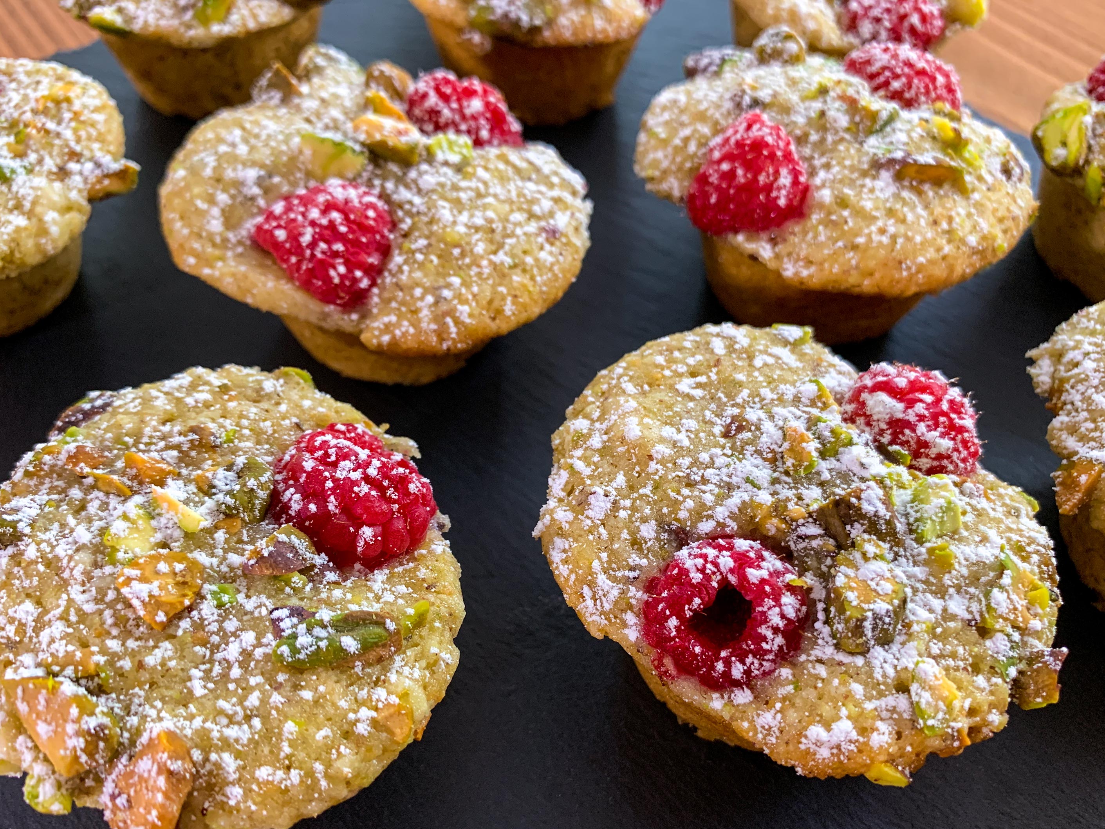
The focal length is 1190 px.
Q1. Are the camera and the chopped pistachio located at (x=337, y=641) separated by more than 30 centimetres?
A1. no

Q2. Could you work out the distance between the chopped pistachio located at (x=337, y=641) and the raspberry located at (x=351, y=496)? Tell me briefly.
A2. Approximately 1.8 centimetres.

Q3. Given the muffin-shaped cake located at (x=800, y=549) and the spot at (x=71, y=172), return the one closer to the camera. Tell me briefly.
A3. The muffin-shaped cake located at (x=800, y=549) is closer to the camera.

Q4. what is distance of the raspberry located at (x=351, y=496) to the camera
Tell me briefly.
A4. It's 14.9 centimetres away.

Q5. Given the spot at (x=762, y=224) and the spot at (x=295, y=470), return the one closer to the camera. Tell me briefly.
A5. The spot at (x=295, y=470) is nearer the lens.

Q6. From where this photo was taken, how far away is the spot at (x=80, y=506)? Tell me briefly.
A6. It's 15.2 centimetres away.

